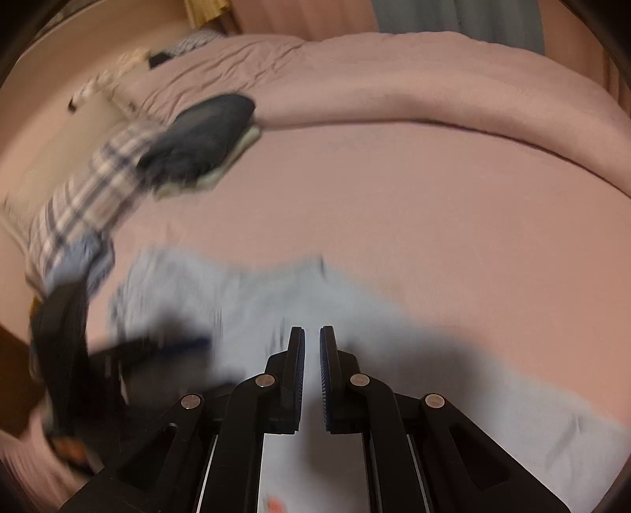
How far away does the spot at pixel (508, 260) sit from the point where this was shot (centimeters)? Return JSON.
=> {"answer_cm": 16.2}
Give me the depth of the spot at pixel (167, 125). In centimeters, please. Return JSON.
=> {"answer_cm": 54.4}
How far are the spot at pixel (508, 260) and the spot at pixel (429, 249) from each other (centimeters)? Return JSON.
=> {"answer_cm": 7.7}
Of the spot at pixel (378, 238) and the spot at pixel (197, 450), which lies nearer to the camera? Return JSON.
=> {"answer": "spot at pixel (197, 450)"}
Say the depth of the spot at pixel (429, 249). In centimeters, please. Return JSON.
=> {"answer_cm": 19.6}
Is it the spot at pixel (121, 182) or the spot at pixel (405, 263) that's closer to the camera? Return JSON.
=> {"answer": "spot at pixel (405, 263)"}
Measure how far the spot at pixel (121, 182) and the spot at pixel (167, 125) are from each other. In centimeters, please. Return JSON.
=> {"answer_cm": 24.2}
